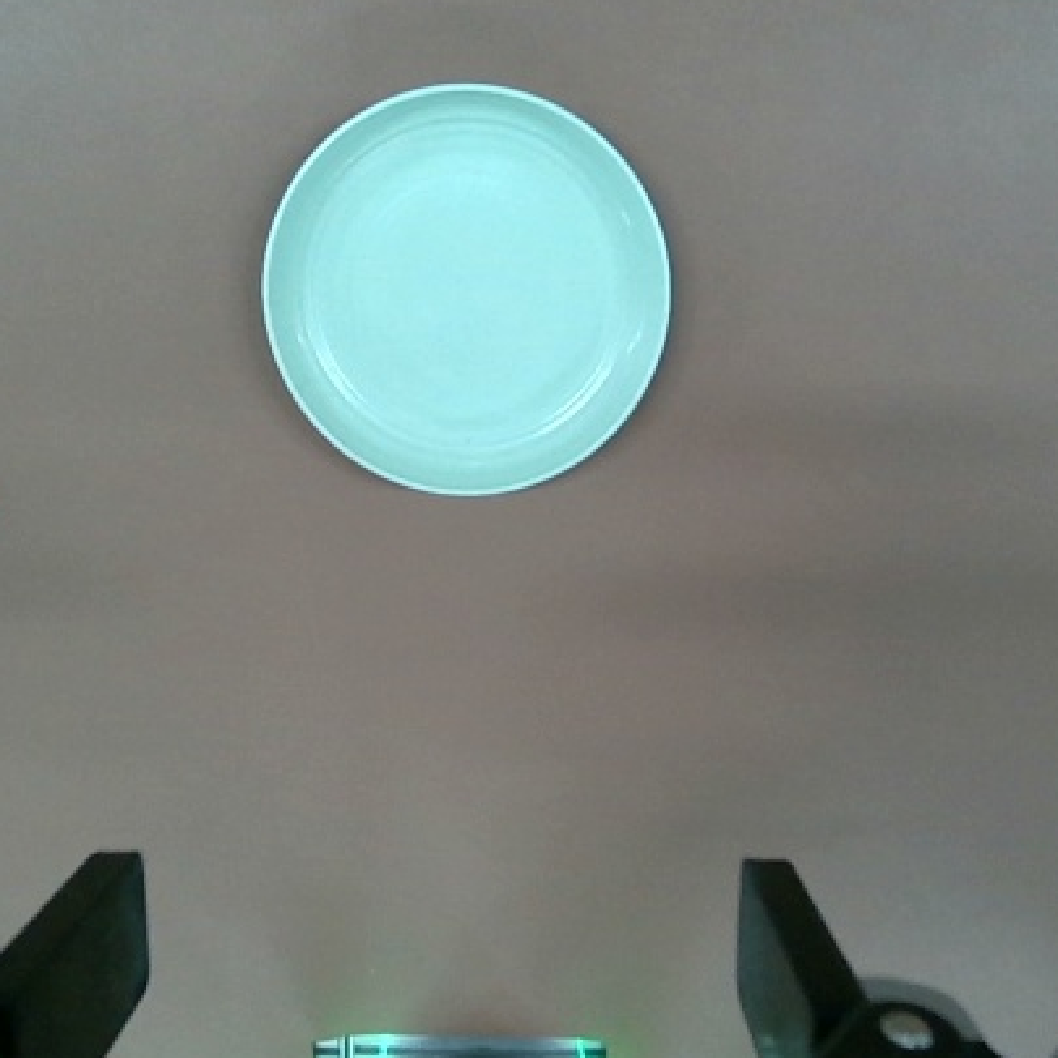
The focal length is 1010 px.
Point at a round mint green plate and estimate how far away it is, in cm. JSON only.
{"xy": [468, 259], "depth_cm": 50.6}
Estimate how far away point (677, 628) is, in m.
0.580
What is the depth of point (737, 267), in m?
0.516
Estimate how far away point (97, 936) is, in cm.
13.3
